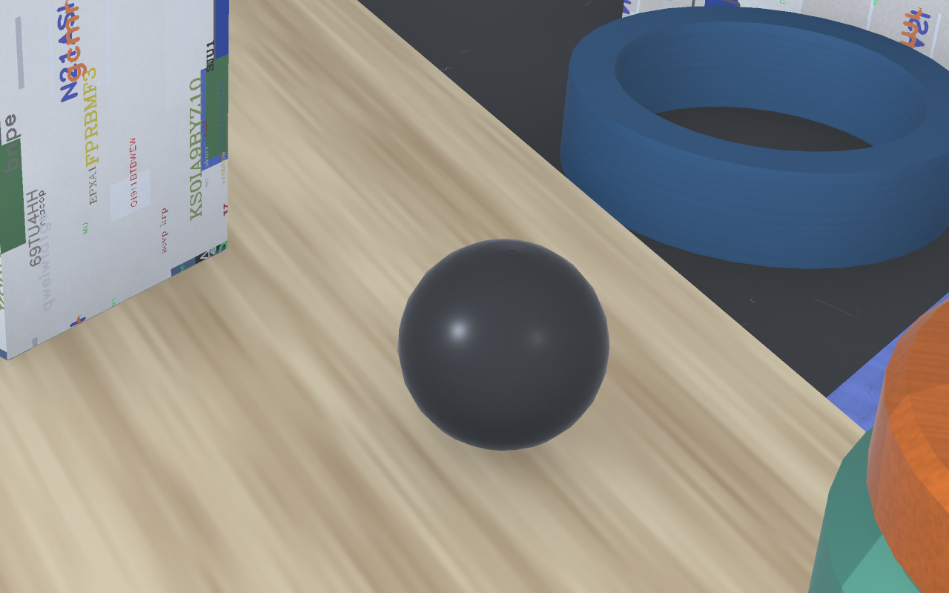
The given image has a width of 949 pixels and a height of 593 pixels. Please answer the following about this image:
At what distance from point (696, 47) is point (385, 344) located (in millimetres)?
162

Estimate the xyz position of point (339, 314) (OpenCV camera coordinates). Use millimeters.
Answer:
(-27, 4, 373)

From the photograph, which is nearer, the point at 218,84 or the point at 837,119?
the point at 218,84

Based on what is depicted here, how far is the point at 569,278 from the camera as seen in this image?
1.059 feet

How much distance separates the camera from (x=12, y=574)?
29.7 centimetres

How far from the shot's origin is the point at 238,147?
434 millimetres

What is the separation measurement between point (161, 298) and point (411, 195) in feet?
0.23

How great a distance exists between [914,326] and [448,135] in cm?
23.9

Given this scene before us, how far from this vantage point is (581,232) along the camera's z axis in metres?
0.41

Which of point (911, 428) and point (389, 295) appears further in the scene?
point (389, 295)

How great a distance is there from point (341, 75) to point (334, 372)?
13.7cm

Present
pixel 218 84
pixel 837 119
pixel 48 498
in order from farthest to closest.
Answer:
pixel 837 119 → pixel 218 84 → pixel 48 498

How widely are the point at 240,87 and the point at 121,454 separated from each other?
157mm

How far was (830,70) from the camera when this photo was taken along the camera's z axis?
48.7 centimetres

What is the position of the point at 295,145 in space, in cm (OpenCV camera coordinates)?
(-4.1, -3.5, 43.7)

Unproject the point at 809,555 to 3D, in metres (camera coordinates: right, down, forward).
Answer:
(0.056, 0.043, 0.317)

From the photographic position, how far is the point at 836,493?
0.722ft

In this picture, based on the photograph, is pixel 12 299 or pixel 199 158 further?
pixel 199 158

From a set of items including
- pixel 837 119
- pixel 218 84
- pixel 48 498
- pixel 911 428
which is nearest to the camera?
pixel 911 428

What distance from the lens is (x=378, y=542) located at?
0.31 meters

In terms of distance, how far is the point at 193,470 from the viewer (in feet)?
1.06

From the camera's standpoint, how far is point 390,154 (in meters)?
0.44

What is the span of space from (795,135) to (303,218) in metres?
0.15
